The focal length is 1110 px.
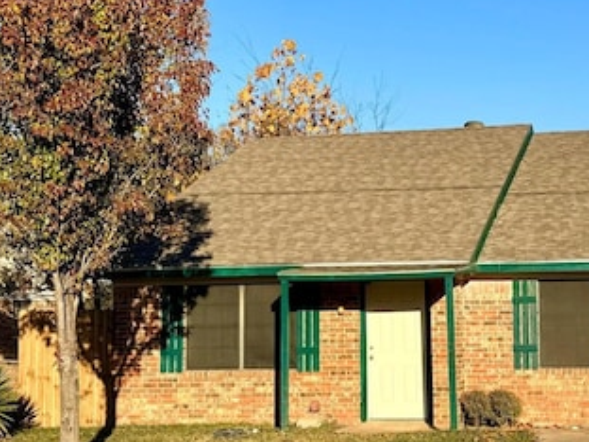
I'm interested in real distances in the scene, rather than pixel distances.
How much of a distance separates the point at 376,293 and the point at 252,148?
6.54m

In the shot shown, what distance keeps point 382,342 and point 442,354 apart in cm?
98

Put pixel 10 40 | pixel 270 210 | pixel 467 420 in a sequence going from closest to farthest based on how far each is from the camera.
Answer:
pixel 10 40, pixel 467 420, pixel 270 210

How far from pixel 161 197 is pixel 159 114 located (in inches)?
41.4

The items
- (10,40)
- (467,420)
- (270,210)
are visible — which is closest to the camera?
(10,40)

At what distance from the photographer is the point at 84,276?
42.6 feet

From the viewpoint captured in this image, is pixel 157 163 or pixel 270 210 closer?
pixel 157 163

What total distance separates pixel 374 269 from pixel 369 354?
5.27 feet

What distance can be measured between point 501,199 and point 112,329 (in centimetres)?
662

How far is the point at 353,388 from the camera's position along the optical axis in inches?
656

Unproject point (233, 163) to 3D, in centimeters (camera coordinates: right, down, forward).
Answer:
(-117, -111, 2163)

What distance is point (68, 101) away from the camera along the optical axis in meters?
11.8

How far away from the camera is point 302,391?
1690 centimetres

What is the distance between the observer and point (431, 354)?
649 inches

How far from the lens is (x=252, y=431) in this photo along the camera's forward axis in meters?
16.0

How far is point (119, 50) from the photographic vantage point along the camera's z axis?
12171mm

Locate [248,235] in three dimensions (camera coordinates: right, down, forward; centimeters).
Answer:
(-73, 23, 1794)

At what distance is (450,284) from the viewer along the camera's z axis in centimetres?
1523

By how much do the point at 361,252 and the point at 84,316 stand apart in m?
4.53

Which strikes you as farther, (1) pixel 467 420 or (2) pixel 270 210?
(2) pixel 270 210

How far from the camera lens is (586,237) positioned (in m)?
16.5

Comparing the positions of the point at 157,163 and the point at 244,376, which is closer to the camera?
the point at 157,163

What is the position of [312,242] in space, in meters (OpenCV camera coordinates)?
(0.28, 0.34, 17.26)
